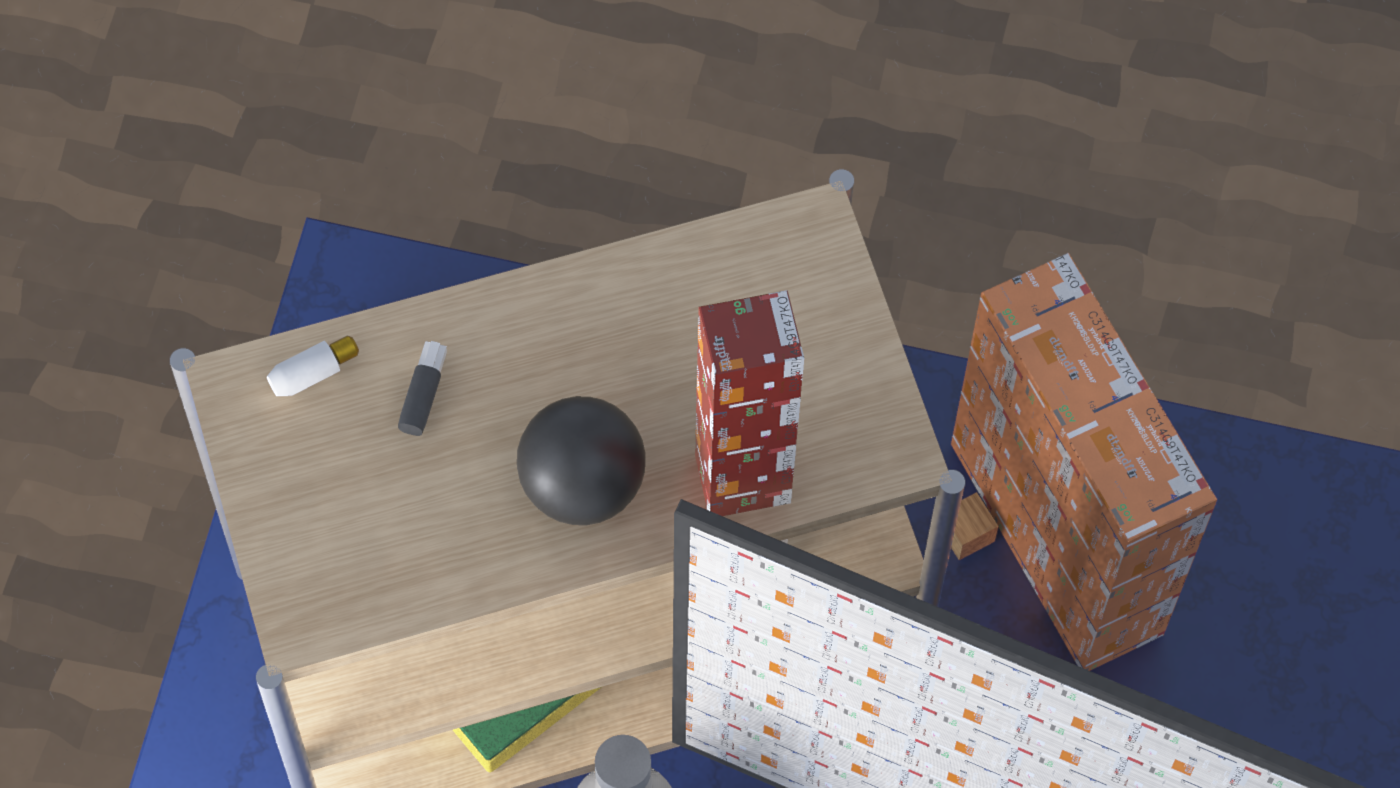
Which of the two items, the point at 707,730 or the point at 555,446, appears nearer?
the point at 555,446

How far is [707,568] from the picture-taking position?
5.585ft

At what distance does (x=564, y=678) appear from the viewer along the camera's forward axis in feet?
6.280

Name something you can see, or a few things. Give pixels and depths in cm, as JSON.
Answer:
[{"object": "cube", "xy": [973, 527], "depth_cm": 210.3}]

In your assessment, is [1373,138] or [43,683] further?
[1373,138]

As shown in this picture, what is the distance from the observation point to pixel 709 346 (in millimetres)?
1628

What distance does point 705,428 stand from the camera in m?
1.719

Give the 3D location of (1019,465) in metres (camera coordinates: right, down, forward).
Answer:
(0.189, 0.042, 2.027)

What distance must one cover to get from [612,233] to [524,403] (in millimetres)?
1390

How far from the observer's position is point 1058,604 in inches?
81.74

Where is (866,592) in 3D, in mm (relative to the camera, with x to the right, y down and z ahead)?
(80, 95, 1640)

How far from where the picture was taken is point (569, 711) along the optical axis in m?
2.060

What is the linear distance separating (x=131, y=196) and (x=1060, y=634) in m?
1.381

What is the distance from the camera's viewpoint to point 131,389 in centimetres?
313.0

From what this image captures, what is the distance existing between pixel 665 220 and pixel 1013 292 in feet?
4.193

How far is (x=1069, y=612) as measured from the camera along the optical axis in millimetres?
2061

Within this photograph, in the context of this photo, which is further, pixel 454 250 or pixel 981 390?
pixel 454 250

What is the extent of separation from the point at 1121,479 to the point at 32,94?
163.8 centimetres
